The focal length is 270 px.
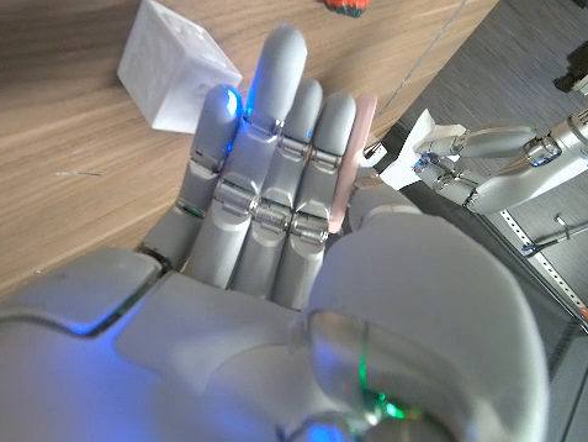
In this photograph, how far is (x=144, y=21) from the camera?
0.170m

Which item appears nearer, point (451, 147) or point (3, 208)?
point (3, 208)

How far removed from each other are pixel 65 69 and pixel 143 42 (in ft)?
0.172

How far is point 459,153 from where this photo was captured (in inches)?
13.84

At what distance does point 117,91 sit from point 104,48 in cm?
3.3

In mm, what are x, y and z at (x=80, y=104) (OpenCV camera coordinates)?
(-155, -78, 188)

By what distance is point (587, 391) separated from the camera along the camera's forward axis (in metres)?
1.421

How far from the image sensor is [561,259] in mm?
1313

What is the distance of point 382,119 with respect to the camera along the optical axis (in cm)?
80.6

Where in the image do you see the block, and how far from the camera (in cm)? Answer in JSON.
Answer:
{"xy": [165, 73], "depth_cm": 16.5}

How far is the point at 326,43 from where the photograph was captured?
0.345 metres

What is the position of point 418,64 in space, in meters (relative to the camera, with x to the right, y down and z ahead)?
(0.273, -0.319, 0.651)

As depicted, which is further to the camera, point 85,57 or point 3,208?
point 3,208

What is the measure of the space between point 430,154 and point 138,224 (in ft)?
1.301

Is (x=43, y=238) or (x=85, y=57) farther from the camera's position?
(x=43, y=238)

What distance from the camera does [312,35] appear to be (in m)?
0.314

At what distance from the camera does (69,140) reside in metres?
0.202

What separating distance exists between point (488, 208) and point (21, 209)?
481 millimetres
